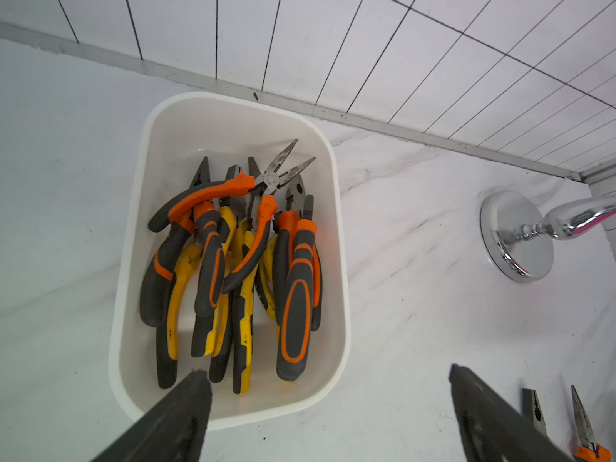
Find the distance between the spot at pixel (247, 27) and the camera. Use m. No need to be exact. 0.28 m
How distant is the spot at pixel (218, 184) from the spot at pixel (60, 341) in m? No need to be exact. 0.16 m
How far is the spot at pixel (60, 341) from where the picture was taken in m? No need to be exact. 0.21 m
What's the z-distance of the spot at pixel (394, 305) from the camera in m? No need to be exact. 0.31 m
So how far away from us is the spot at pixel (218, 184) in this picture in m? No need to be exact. 0.23 m
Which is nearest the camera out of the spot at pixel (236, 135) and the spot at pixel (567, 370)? the spot at pixel (236, 135)
